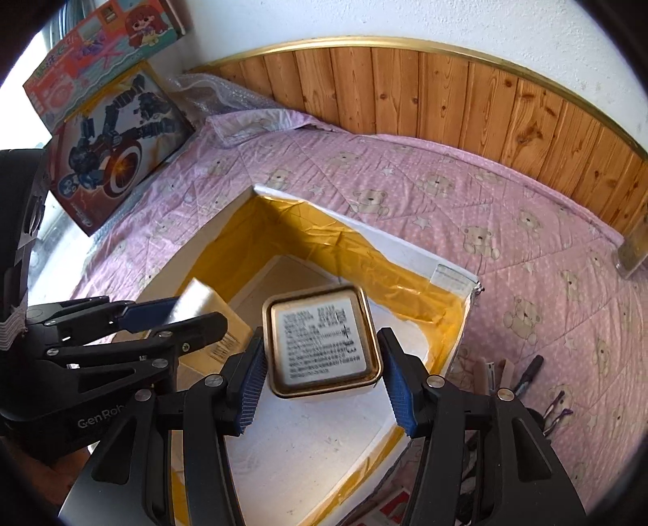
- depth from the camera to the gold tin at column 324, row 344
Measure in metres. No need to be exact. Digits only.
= 0.09
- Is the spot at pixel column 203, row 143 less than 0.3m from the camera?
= no
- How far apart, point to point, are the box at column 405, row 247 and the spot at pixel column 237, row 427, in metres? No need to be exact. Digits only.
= 0.15
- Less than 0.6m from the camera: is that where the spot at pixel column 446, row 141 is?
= yes
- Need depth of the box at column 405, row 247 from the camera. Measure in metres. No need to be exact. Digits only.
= 0.17
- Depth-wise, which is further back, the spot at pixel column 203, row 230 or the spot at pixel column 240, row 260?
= spot at pixel column 240, row 260
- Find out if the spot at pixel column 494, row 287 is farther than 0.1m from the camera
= yes
